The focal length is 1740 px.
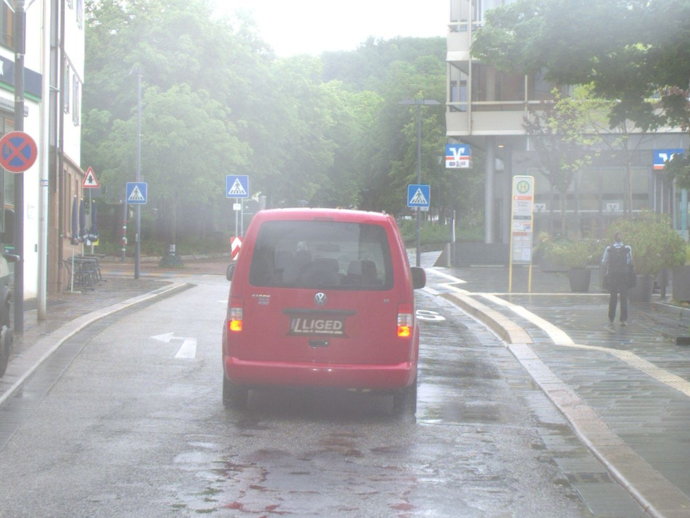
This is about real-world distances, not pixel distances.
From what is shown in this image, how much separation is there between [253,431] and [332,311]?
3.88 ft

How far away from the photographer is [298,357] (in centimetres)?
1439

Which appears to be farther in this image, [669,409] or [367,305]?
[669,409]

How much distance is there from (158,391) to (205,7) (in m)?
58.1

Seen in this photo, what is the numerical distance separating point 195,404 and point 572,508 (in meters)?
5.18

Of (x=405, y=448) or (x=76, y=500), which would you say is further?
(x=405, y=448)

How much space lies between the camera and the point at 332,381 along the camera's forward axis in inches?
564

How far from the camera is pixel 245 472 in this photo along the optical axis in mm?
11604

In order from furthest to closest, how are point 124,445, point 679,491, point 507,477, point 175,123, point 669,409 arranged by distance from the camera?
point 175,123 → point 669,409 → point 124,445 → point 507,477 → point 679,491

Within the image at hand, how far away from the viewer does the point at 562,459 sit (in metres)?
12.8

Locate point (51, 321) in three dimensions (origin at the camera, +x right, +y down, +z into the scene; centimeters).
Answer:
(-453, 96, 2686)

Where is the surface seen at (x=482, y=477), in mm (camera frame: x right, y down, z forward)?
(936, 1469, 11774)

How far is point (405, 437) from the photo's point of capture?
14.1 m

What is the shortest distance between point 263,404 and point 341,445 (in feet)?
2.78

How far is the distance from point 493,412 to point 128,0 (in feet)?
204

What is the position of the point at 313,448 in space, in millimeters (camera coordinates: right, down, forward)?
(-240, 1417, 13096)

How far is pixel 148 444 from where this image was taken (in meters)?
13.1

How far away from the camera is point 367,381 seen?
14.3 meters

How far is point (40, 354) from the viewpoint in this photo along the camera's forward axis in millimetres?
20301

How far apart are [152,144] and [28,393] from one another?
43.4 meters

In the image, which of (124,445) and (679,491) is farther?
(124,445)

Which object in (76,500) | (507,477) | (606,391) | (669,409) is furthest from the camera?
(606,391)

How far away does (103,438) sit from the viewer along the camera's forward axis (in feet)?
44.3
